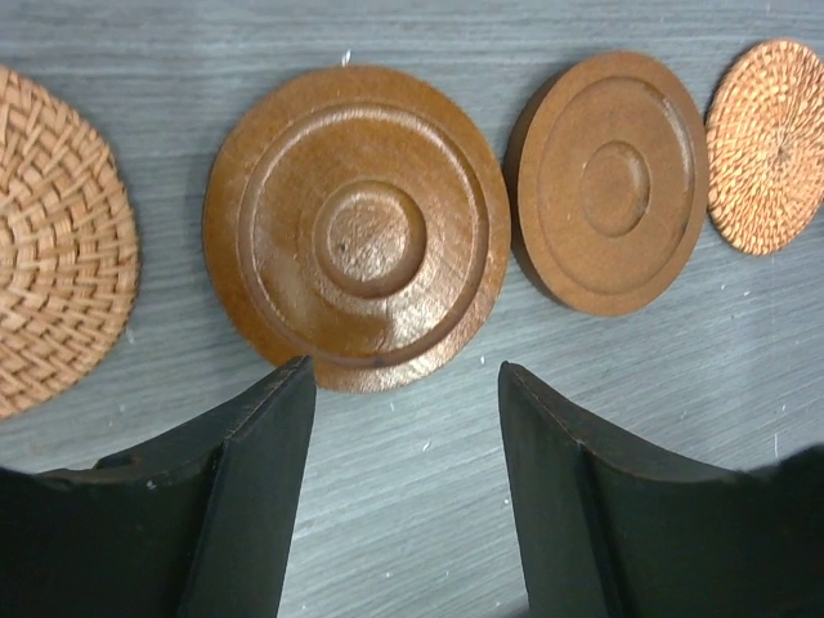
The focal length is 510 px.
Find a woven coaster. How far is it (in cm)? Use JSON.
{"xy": [67, 222], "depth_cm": 13.8}
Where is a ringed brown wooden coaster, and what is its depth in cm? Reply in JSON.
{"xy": [355, 211], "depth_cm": 17.0}
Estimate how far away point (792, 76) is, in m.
0.253
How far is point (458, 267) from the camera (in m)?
0.187
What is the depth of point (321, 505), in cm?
19.1
